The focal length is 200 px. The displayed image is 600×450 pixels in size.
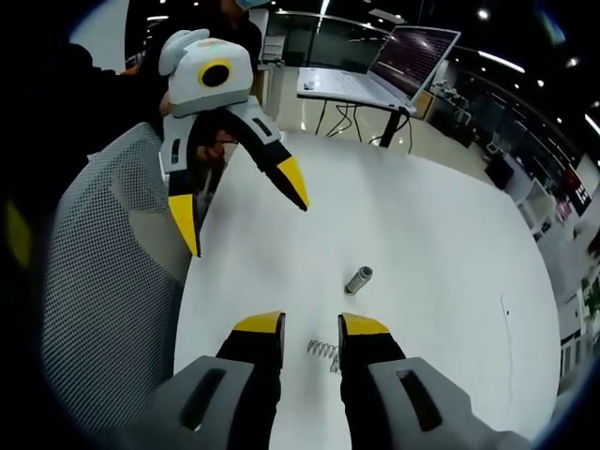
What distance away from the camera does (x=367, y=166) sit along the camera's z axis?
417 mm

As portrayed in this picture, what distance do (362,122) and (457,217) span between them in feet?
8.28

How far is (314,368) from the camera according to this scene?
6.91 inches

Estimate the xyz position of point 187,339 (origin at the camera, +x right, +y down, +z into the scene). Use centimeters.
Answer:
(-13.7, 12.6, 16.9)

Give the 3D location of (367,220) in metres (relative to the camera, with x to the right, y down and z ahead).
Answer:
(0.097, -0.013, 0.315)

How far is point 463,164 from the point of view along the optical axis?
247.8 cm

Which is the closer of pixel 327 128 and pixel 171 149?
pixel 171 149

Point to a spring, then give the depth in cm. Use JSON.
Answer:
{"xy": [321, 352], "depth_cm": 18.9}

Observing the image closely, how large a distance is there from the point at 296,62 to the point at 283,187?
5.96 metres

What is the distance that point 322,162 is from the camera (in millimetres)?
397

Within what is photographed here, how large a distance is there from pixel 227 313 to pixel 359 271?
15.5 cm

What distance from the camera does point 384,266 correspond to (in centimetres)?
26.7

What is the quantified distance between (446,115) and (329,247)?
15.386ft

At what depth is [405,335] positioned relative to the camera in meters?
0.21

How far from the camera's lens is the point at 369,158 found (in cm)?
43.9

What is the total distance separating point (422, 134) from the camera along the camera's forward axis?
2777 millimetres

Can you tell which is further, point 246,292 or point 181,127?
point 246,292

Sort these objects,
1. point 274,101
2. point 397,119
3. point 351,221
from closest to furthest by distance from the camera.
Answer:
1. point 351,221
2. point 397,119
3. point 274,101
